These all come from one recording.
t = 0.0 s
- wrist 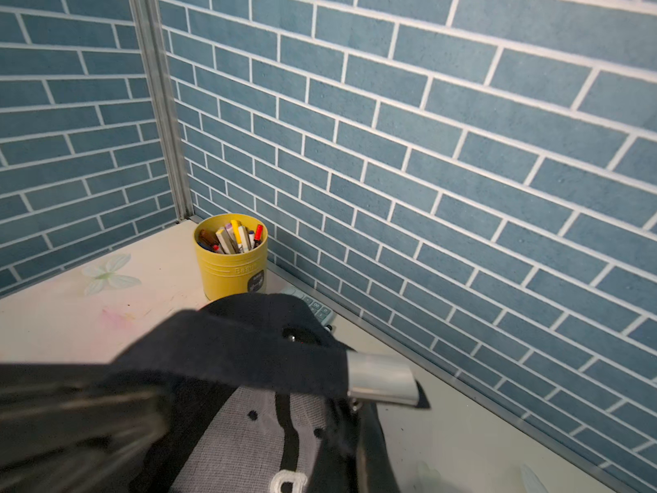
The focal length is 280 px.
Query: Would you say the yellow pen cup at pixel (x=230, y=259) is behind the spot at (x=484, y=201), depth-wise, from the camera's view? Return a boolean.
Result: True
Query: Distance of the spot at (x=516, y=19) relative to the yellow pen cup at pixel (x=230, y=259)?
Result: 45.2 centimetres.
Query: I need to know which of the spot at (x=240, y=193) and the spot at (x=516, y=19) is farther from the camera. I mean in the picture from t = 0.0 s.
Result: The spot at (x=240, y=193).
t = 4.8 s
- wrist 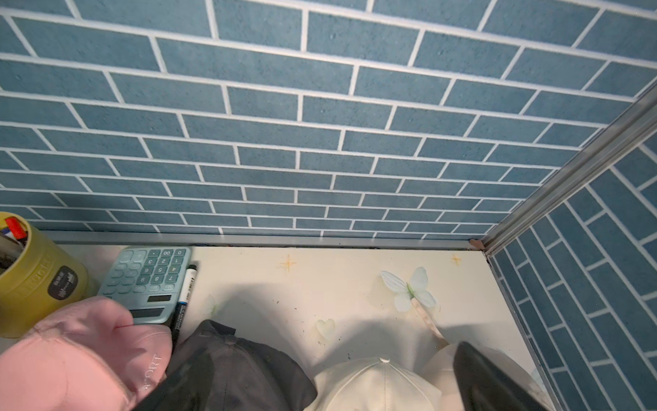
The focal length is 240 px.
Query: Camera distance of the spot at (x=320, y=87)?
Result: 31.0 centimetres.
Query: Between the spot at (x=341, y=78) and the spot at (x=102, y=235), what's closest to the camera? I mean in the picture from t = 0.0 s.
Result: The spot at (x=341, y=78).
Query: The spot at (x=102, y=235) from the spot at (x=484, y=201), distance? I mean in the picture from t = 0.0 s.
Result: 78.9 centimetres.
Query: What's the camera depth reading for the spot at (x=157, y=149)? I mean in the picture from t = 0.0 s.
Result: 68.7 centimetres.
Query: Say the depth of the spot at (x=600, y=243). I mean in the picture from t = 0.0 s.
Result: 31.5 centimetres.
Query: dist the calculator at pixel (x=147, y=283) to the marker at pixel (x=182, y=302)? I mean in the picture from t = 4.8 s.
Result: 6.8 centimetres.
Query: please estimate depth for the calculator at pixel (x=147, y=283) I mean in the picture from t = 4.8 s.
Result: 40.3 centimetres.
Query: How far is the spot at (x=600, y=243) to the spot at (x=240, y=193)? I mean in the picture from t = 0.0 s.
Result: 63.8 centimetres.
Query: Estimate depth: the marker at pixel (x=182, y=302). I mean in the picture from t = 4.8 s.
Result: 40.1 centimetres.
